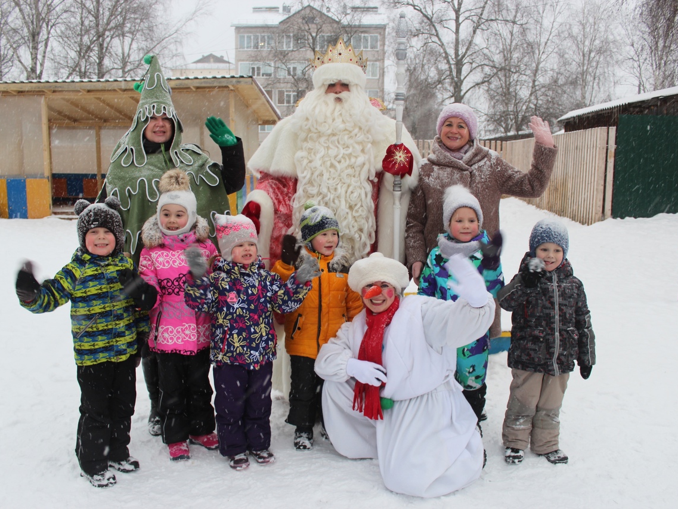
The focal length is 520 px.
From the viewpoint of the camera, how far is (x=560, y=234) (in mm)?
2861

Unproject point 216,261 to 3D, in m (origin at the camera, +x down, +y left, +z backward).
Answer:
(0.04, 0.70, -2.94)

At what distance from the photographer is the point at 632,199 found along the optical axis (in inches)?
385

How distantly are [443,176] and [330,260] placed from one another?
3.27 ft

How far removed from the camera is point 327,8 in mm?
24103

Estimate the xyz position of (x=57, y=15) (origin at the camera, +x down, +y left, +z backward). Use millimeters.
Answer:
(-9709, 11426, -20845)

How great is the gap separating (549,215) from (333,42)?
51.2ft

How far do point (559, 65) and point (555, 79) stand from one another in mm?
3023

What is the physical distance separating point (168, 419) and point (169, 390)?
0.55 feet

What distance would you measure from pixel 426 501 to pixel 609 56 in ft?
104

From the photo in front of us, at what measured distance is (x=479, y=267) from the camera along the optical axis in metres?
3.11

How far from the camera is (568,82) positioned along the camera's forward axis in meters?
26.2

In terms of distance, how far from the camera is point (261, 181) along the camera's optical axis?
143 inches

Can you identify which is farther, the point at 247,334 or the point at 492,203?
the point at 492,203

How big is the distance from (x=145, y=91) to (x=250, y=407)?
6.89 ft

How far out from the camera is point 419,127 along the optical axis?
3234cm

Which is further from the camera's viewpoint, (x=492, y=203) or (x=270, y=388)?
(x=492, y=203)

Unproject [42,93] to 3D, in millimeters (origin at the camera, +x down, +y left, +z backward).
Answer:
(-3851, 7113, -12320)

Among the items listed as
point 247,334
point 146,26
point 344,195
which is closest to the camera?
point 247,334

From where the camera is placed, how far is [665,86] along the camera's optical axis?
18848 millimetres

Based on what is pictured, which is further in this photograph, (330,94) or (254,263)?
(330,94)

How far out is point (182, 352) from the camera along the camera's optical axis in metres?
2.90

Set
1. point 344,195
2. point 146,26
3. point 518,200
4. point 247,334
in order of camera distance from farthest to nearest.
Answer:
point 146,26, point 518,200, point 344,195, point 247,334
